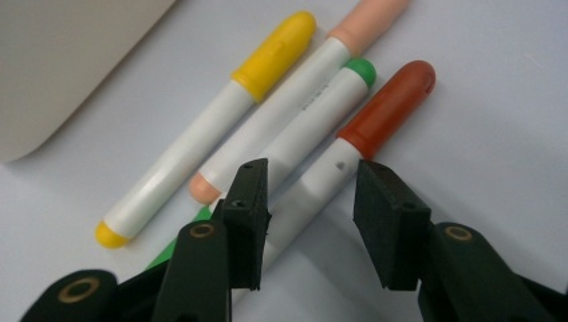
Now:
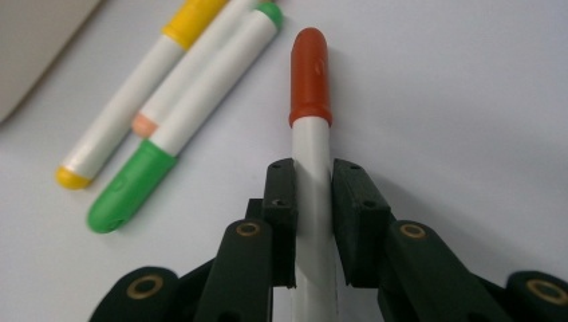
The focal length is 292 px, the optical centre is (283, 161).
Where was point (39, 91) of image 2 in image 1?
[80, 118]
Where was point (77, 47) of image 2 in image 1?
[126, 72]
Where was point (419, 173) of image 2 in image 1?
hidden
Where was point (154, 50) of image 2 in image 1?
[221, 97]
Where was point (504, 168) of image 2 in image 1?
out of view
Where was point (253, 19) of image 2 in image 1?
[344, 78]
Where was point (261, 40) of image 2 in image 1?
[350, 104]
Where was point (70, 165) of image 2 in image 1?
[112, 223]
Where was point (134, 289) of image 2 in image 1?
on the gripper
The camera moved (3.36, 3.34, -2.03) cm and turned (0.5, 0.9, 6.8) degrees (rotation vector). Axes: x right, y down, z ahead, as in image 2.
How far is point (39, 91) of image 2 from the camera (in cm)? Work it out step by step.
Match in image 1: (80, 118)
Lens distortion: small
Corrected for the turn = (80, 118) rotated by (-0.5, -0.9, -6.8) degrees = (70, 145)
Disparity in y = 145 - 91 = 54 px
Pixels from centre = 145 - 161 = -16 px
Depth = (focal length · move down - pixels from centre · move ahead) / disparity = (292 · 3.34 - (-16) · (-2.03)) / 54 = (975.28 - 32.48) / 54 = 942.8 / 54 = 17.5 cm
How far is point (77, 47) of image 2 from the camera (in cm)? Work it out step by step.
Match in image 1: (126, 72)
Lens distortion: small
Corrected for the turn = (126, 72) rotated by (-0.5, -0.9, -6.8) degrees = (111, 94)
Disparity in y = 94 - 47 = 47 px
Pixels from centre = 94 - 161 = -67 px
Depth = (focal length · move down - pixels from centre · move ahead) / disparity = (292 · 3.34 - (-67) · (-2.03)) / 47 = (975.28 - 136.01) / 47 = 839.27 / 47 = 17.9 cm
